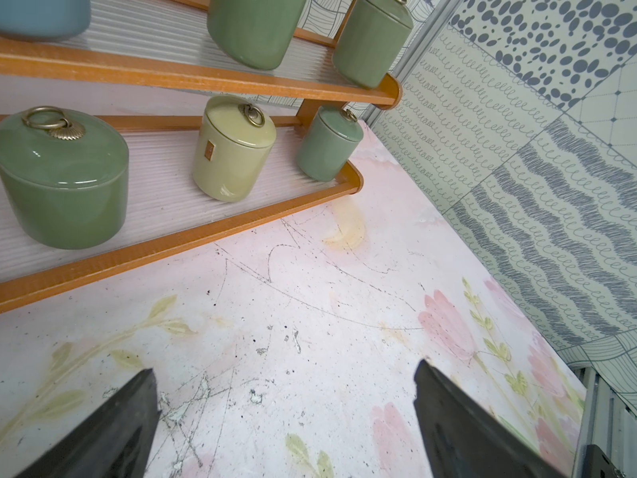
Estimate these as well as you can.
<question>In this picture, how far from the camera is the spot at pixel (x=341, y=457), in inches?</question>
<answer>9.7 in</answer>
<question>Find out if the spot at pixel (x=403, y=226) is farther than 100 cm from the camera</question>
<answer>No</answer>
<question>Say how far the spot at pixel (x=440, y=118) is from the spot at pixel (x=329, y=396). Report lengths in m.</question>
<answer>0.685 m</answer>
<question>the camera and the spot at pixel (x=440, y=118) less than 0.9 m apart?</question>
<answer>Yes</answer>
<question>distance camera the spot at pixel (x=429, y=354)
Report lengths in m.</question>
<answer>0.381 m</answer>
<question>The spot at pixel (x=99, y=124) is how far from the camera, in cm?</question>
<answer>18.1 cm</answer>
